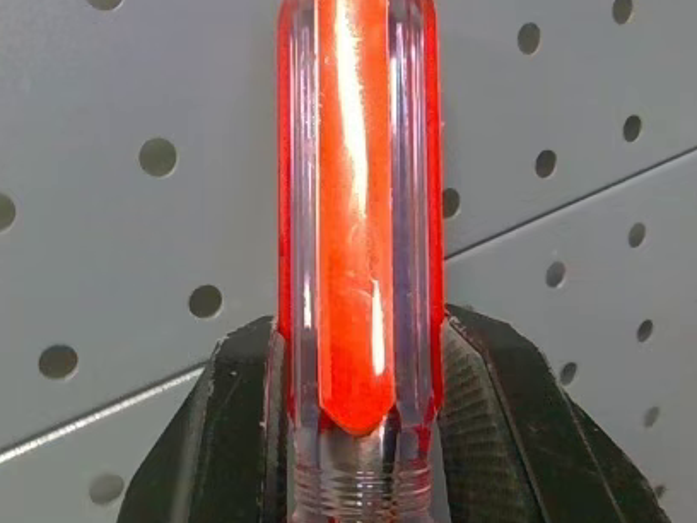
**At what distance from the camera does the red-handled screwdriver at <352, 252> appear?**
about 8.9 centimeters

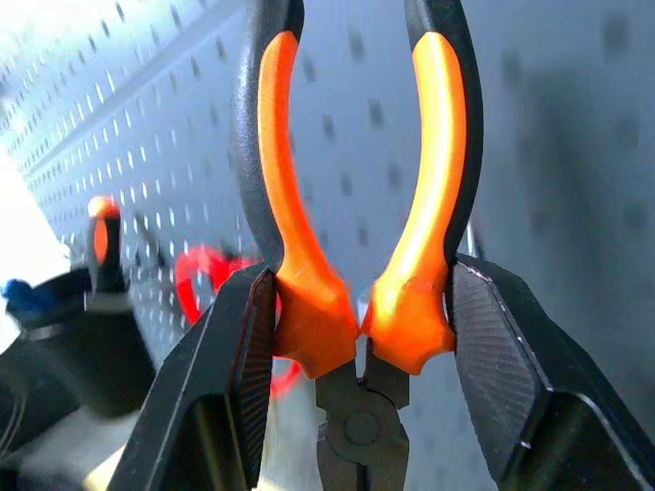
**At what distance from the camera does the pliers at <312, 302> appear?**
about 8.4 centimeters

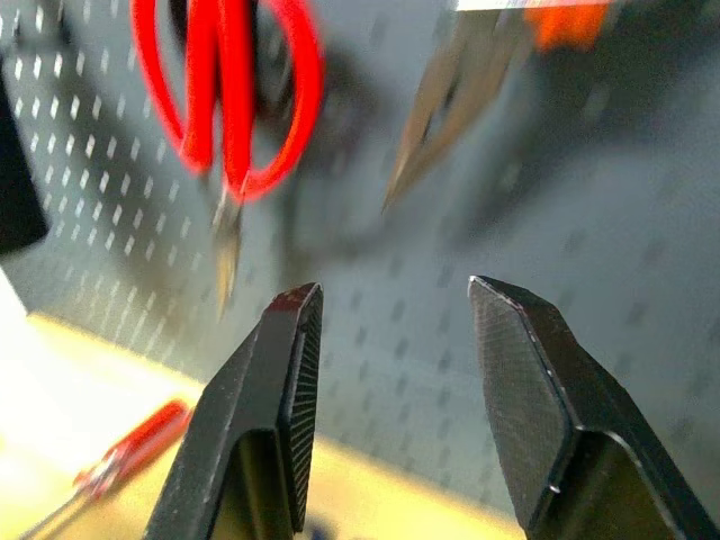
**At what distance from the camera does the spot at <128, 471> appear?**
about 30.4 centimeters

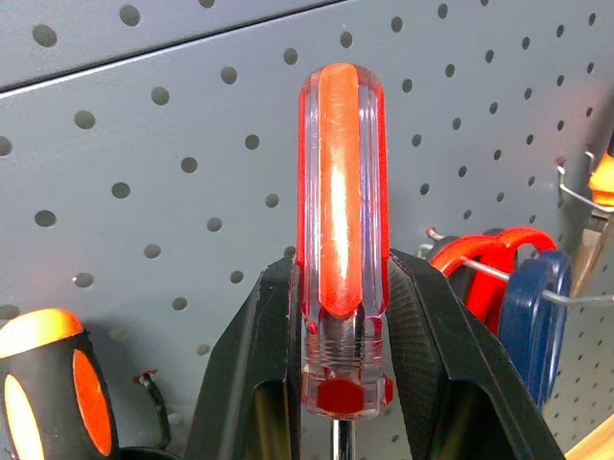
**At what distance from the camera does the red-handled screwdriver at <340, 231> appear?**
about 8.7 centimeters

